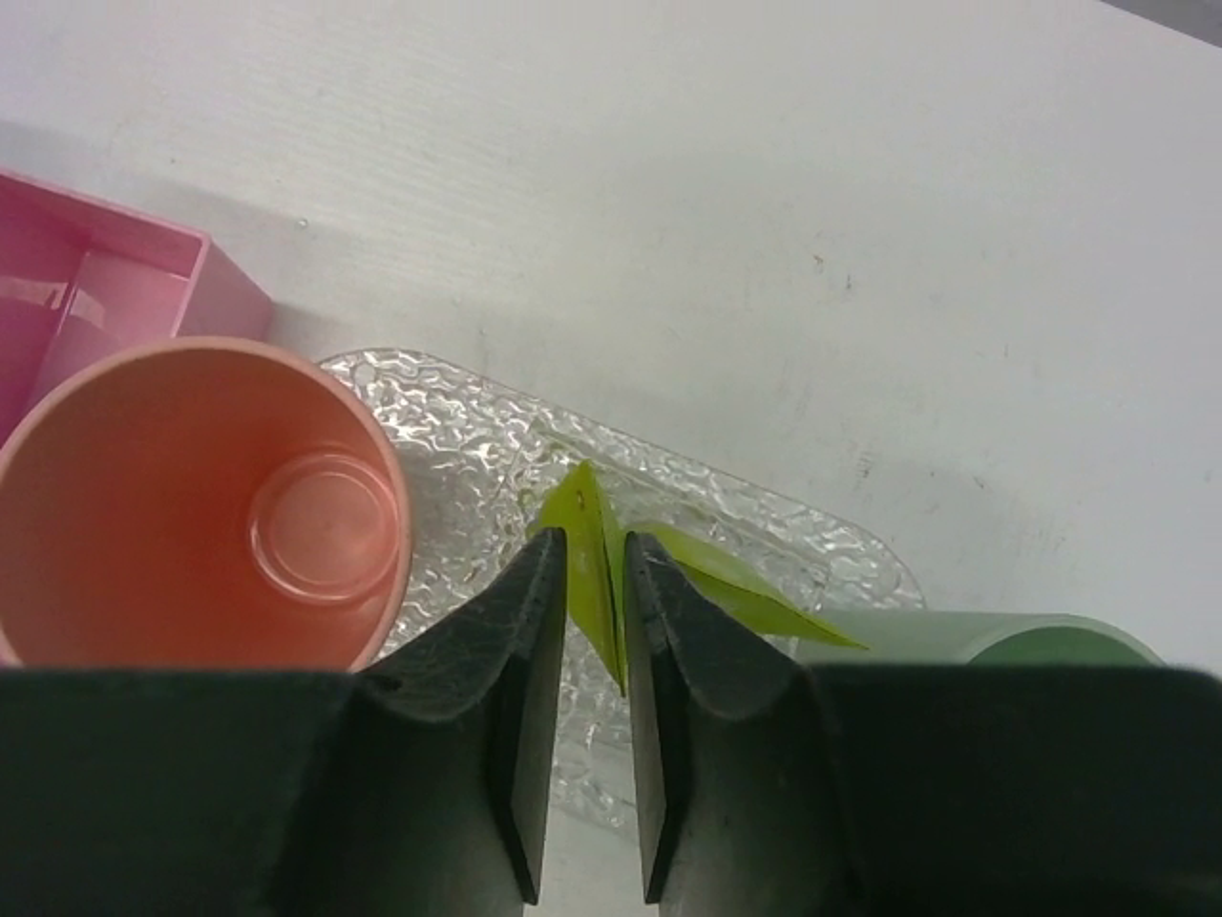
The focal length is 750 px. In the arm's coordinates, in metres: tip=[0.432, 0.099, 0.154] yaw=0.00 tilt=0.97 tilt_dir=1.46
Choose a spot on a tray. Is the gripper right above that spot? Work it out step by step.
Tray: at (478, 449)
Spot straight below the gripper: (541, 540)
Gap right in the image ≈ -0.025 m
Gap up in the image ≈ 0.036 m
Image right, in the arm's axes = (cos(yaw), sin(yaw)) = (cos(0.00), sin(0.00)) = (1.000, 0.000)
Image up, in the arm's axes = (-sin(yaw), cos(yaw)) = (0.000, 1.000)
Move = gap right · image right + gap up · image up = -0.025 · (1.000, 0.000) + 0.036 · (0.000, 1.000) = (-0.025, 0.036) m
New position = tip + move = (0.432, 0.099) + (-0.025, 0.036) = (0.407, 0.135) m
Length of the move = √((-0.025)² + 0.036²) = 0.044 m
Lined up (within 0.02 m)? 0.044 ≥ 0.02, so no
